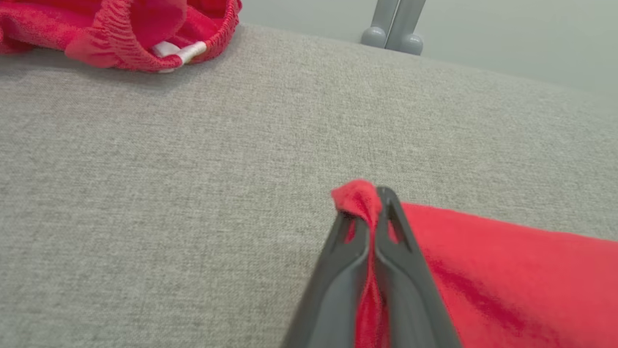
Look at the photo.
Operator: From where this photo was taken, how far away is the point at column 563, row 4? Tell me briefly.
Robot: Depth: 512 mm.
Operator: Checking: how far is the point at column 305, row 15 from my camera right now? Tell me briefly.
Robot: 556 mm from the camera.
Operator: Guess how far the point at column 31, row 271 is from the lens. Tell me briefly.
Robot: Depth: 133 mm.
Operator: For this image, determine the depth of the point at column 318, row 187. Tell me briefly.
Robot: It's about 170 mm away.
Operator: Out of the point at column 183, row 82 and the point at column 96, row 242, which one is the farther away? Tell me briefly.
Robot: The point at column 183, row 82 is more distant.
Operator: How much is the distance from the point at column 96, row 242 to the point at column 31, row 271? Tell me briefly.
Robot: Close to 21 mm.
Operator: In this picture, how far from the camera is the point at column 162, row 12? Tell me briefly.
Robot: 189 mm.
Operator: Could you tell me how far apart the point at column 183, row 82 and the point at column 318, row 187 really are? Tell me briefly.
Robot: Close to 101 mm.
